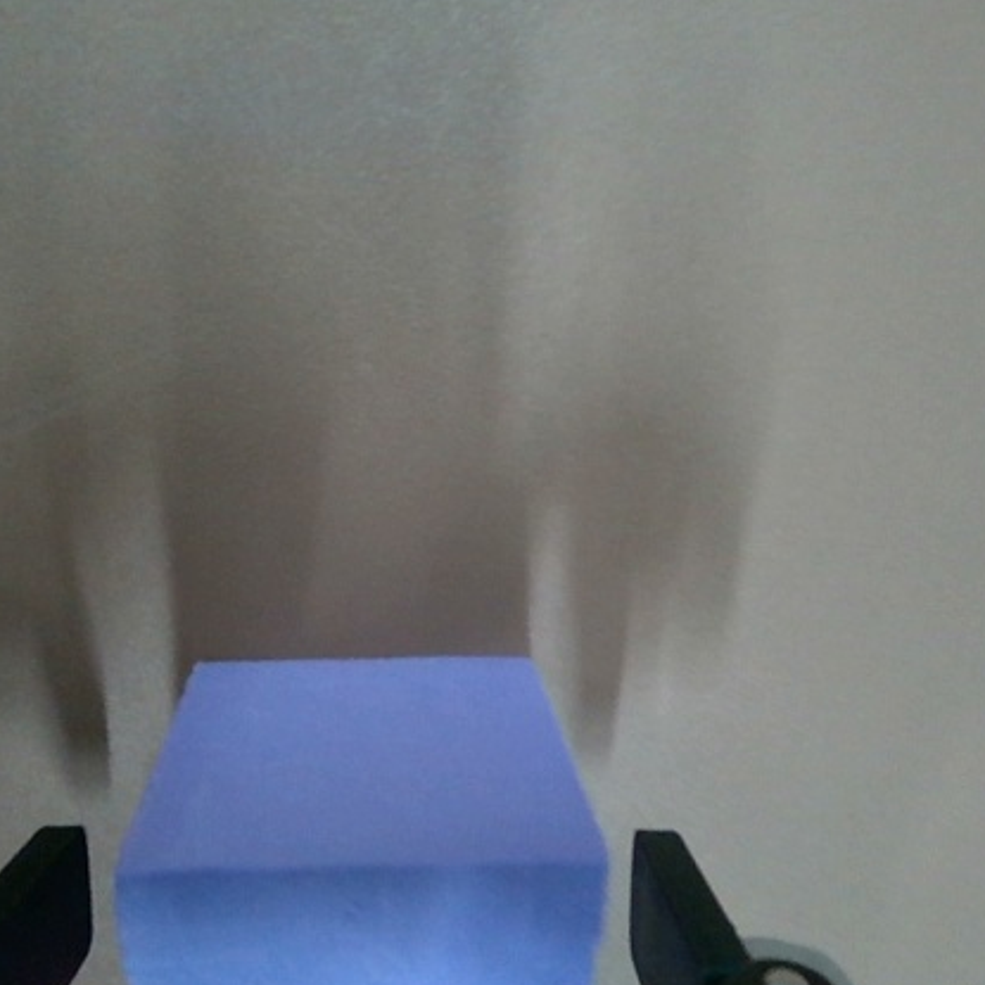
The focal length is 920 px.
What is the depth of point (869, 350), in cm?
15.3
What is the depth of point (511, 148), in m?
0.14
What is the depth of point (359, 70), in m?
0.14
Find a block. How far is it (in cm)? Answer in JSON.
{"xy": [359, 879], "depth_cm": 10.5}
